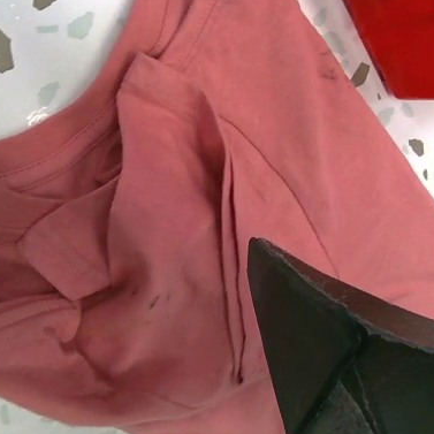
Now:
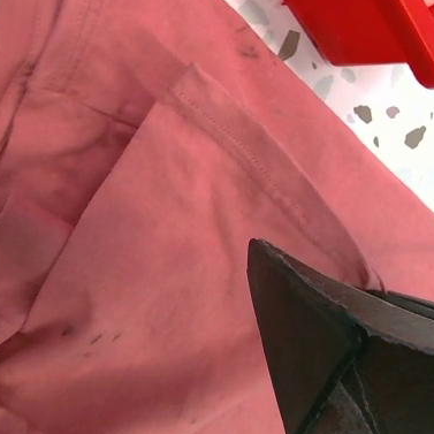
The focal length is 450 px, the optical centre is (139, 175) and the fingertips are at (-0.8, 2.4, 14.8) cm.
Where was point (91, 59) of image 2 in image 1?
[203, 57]
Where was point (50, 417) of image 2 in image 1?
[113, 367]
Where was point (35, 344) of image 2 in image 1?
[113, 298]
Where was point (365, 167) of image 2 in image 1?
[415, 194]
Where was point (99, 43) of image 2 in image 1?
[212, 45]
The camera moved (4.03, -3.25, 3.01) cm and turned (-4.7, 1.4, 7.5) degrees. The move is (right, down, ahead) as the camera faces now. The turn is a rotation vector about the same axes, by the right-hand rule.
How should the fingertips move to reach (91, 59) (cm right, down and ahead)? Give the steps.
Same point in image 1: (203, 57)
Lens distortion: small
Without the rotation = (203, 57) rotated by (4.7, -1.4, -7.5) degrees = (175, 10)
Disparity in x = 175 - 91 = 84 px
Pixels from centre = 175 - 139 = 36 px
Depth = (focal length × move right - pixels from centre × move ahead) / disparity = (450 × 4.03 - 36 × 3.01) / 84 = (1813.5 - 108.36) / 84 = 1705.14 / 84 = 20.3 cm
Right of the camera = (x - centre x) × depth / focal length = (91 - 139) × 20.3 / 450 = -2.2 cm
Down from the camera = (y - centre y) × depth / focal length = (59 - 175) × 20.3 / 450 = -5.2 cm
From the fingertips = (right, down, depth) - fingertips = (-2.2, -5.2, 20.3) - (-0.8, 2.4, 14.8) = (-1.4, -7.6, 5.5) cm
Would closing now pinch that exact spot? no
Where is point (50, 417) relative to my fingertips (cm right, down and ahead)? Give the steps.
Same point in image 1: (113, 367)
Lens distortion: small
Without the rotation = (113, 367) rotated by (4.7, -1.4, -7.5) degrees = (125, 327)
Disparity in y = 327 - 417 = -90 px
Pixels from centre = 327 - 175 = 152 px
Depth = (focal length × move down - pixels from centre × move ahead) / disparity = (450 × (-3.25) - 152 × 3.01) / (-90) = (-1462.5 - 457.52) / (-90) = -1920.02 / (-90) = 21.3 cm
Right of the camera ≈ -4.3 cm
Down from the camera ≈ 11.6 cm
From the fingertips = (right, down, depth) - fingertips = (-4.3, 11.6, 21.3) - (-0.8, 2.4, 14.8) = (-3.5, 9.2, 6.5) cm
Would closing now pinch that exact spot? no
